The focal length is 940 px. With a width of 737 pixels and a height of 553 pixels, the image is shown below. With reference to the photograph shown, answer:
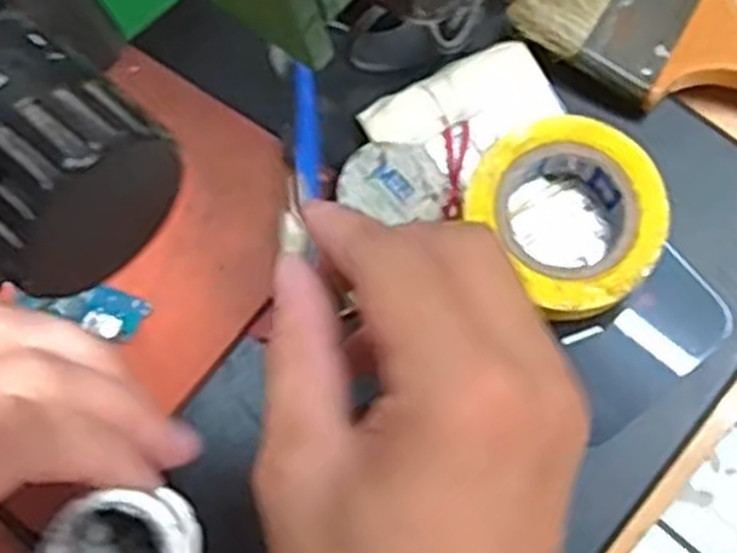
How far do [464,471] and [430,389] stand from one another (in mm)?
20

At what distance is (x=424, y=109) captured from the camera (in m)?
0.326

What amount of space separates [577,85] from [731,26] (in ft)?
0.208

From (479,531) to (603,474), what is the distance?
0.325 ft

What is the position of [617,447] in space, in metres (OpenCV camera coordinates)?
(0.080, 0.055, 0.297)

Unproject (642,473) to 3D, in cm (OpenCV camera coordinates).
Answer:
(8.8, 6.3, 29.5)

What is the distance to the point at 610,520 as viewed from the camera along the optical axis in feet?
0.962

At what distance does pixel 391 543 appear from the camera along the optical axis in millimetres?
212

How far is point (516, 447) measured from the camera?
0.213 metres

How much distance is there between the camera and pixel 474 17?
32.5 cm

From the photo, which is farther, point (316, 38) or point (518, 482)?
point (316, 38)

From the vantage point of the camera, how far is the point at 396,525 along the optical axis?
0.696 ft

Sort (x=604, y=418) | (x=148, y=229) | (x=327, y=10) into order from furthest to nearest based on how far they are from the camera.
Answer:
(x=604, y=418) > (x=327, y=10) > (x=148, y=229)

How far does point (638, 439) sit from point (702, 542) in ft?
1.392

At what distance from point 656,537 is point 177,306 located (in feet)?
1.171

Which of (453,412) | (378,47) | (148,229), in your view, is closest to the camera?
(148,229)

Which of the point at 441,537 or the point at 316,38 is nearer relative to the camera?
the point at 441,537

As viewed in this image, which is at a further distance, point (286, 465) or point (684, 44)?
point (684, 44)

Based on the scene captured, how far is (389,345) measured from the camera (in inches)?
8.79

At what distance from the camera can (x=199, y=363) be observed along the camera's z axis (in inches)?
12.66

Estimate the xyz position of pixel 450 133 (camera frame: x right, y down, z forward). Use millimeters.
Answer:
(29, -49, 324)

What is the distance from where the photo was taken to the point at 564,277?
29.2 centimetres

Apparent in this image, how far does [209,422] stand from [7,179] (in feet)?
0.652
